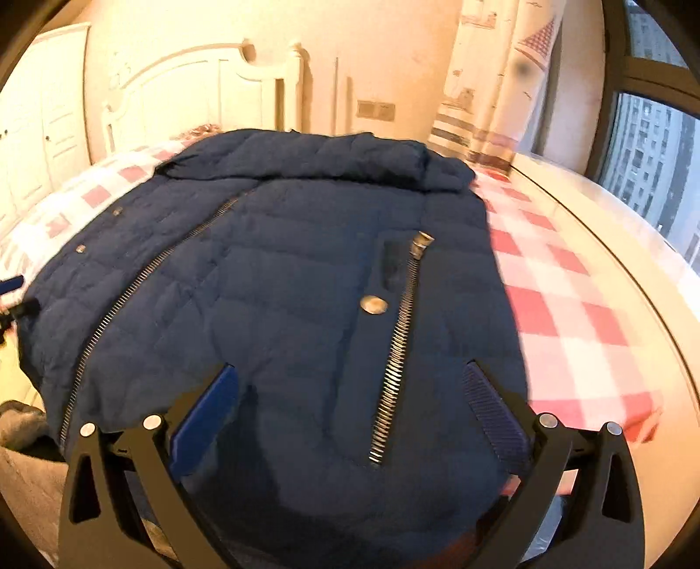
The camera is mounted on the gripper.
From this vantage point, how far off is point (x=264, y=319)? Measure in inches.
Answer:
about 5.5 inches
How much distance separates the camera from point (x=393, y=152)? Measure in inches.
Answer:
about 11.7 inches
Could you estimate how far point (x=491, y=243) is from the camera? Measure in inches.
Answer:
about 8.5 inches
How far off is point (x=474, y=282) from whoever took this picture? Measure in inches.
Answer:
about 6.8 inches
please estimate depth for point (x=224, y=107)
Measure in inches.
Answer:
about 42.0 inches
